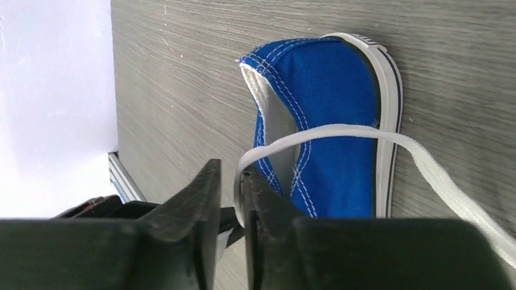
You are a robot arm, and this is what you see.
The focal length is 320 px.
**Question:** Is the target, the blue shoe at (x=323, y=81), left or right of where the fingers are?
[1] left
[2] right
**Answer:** 2

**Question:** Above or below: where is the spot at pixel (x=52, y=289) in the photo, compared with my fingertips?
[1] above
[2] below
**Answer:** 2

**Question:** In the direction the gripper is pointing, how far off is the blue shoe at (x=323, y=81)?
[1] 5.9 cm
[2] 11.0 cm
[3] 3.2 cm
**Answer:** 3

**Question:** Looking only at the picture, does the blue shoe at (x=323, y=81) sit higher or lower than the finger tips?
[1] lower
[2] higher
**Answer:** 2

